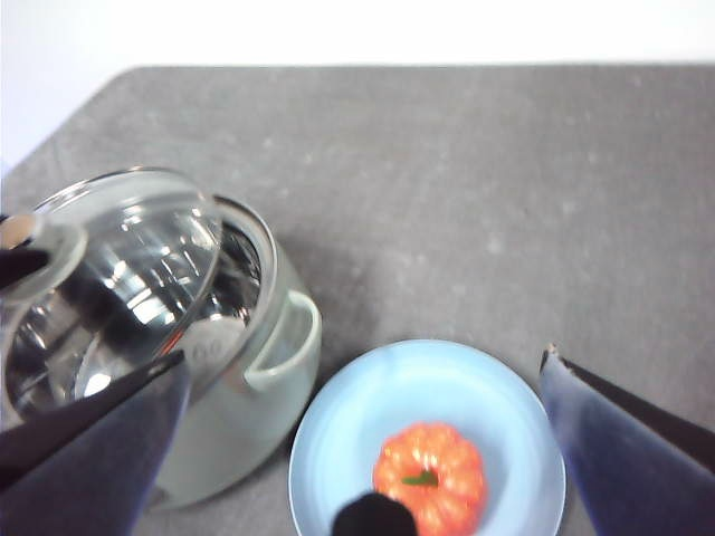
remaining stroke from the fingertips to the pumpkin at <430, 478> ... 14 cm
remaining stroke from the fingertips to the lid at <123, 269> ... 31 cm
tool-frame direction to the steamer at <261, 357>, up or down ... down
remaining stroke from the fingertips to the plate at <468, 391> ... 23 cm
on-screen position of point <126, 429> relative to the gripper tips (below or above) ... below
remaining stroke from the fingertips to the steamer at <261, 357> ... 18 cm
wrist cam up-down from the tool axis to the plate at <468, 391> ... 17 cm down
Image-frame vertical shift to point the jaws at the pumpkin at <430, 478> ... down
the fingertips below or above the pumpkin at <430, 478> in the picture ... above
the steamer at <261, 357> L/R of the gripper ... left
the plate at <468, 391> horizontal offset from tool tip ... 8 cm right
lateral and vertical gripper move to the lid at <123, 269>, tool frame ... 22 cm left, 10 cm down
